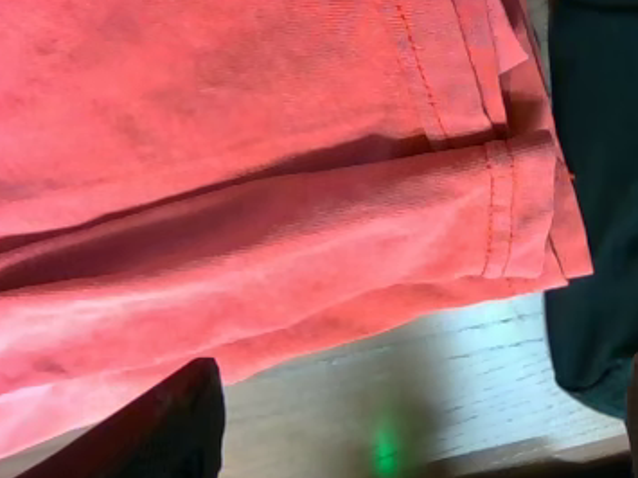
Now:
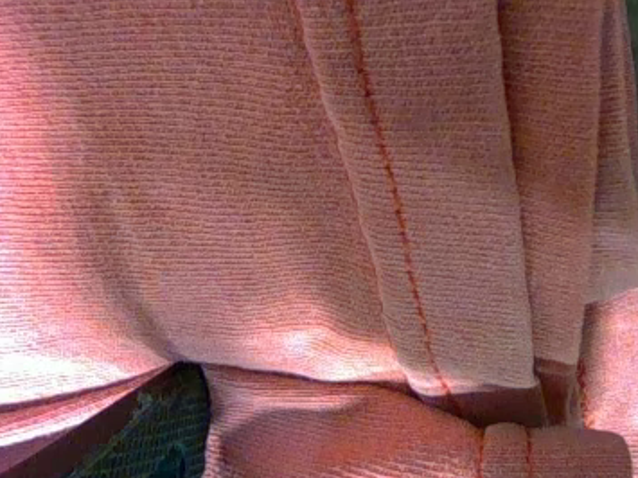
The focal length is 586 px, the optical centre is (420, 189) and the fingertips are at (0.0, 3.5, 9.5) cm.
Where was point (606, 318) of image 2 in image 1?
[513, 81]
